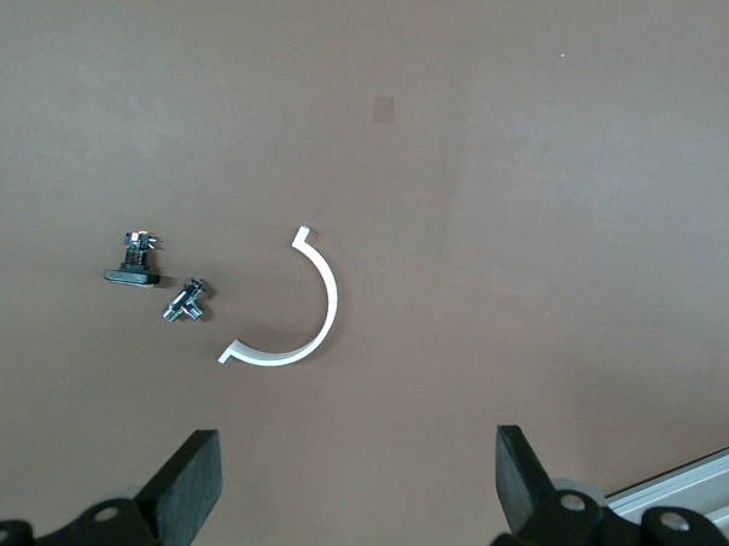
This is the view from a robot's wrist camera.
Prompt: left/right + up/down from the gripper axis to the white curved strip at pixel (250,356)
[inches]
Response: Move 6.4 in to the left and 3.5 in down.

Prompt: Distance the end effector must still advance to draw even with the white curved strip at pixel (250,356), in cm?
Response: That'd be 40.3 cm.

